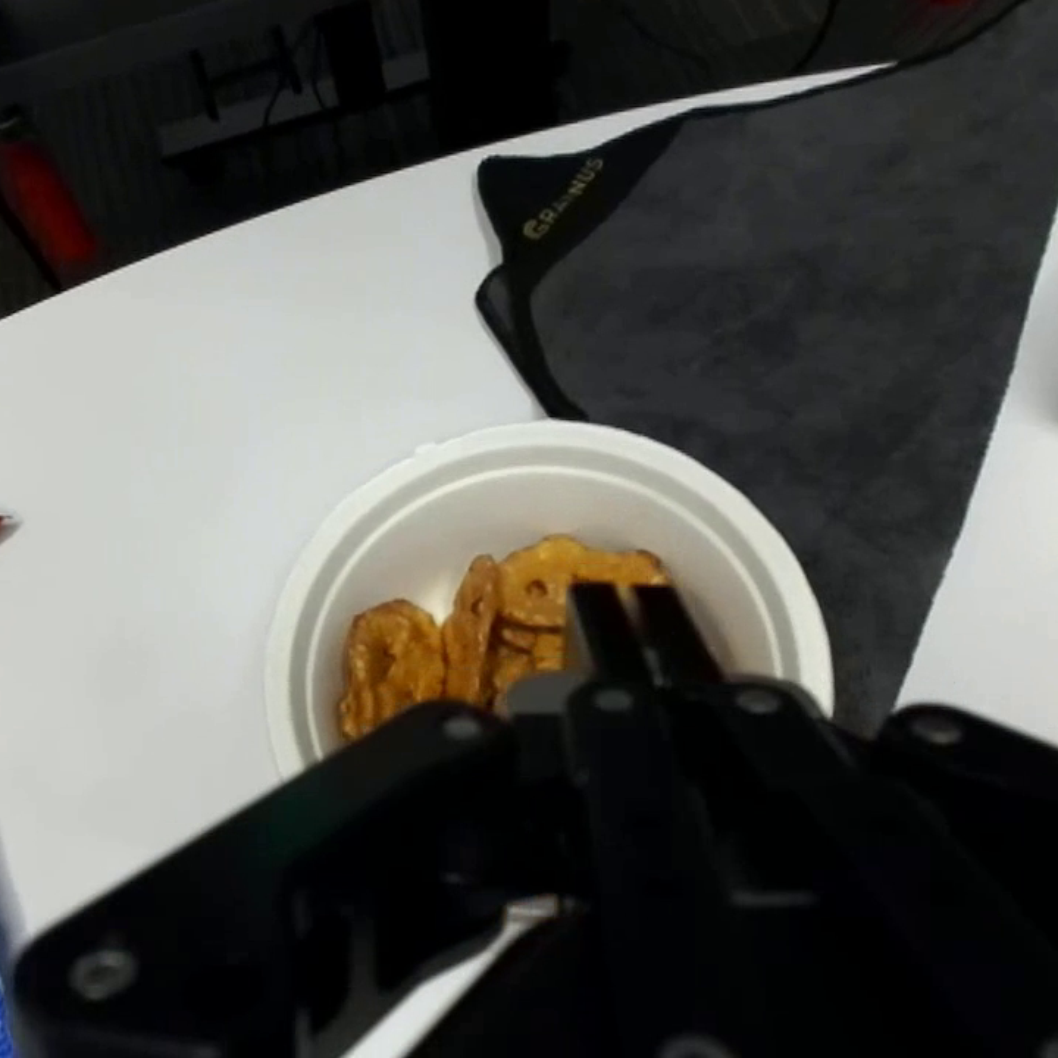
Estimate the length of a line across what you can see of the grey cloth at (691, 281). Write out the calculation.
Actual span: about 19.9 cm
Edge pixels: (493, 224), (1008, 373)
Span in pixels = sqrt((1008 - 493)^2 + (373 - 224)^2) = 536 px
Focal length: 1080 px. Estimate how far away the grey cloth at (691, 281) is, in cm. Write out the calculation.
Depth = focal length * actual span / span in pixels = 1080 * 19.9 / 536 = 40.1 cm
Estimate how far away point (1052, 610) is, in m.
0.35
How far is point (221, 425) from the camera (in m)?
0.42
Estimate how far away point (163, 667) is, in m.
0.38
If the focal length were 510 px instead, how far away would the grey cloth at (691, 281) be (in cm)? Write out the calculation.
Depth = focal length * actual span / span in pixels = 510 * 19.9 / 536 = 18.9 cm
